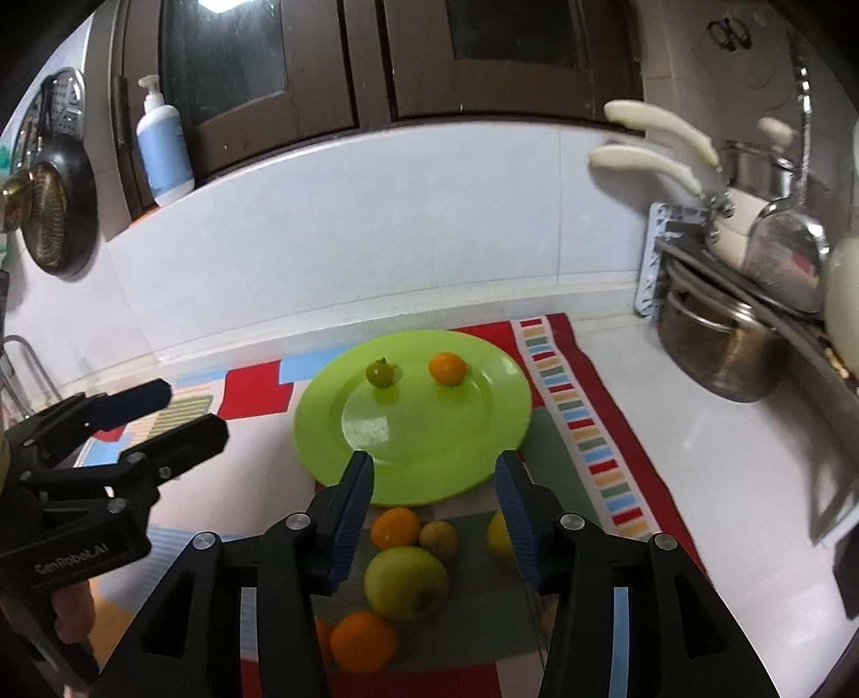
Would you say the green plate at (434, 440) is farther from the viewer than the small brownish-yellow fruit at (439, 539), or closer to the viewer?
farther
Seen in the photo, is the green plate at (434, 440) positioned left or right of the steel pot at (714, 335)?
left
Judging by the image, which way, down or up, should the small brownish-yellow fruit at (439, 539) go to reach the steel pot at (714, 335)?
up
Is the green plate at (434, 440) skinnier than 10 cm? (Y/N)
N
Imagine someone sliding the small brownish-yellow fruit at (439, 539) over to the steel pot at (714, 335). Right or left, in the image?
right
